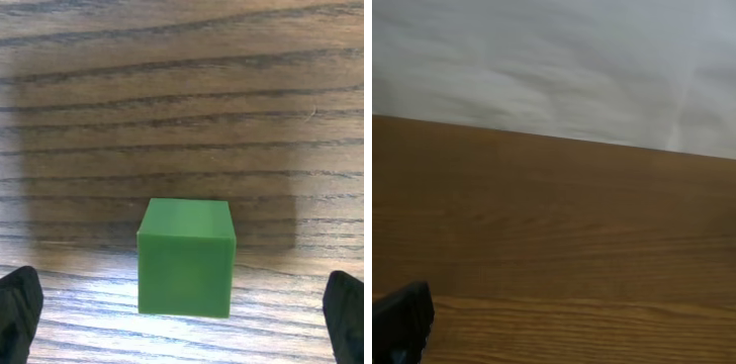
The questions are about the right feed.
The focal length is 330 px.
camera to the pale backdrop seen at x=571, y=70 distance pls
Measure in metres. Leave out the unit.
0.586

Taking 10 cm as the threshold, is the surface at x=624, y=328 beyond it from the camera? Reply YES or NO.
YES.

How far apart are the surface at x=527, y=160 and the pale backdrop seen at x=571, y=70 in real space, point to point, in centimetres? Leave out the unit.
18.5

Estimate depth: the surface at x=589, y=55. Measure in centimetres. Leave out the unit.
57.3

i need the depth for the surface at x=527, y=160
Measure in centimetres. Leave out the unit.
54.5

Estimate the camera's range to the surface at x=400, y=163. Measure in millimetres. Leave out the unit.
491

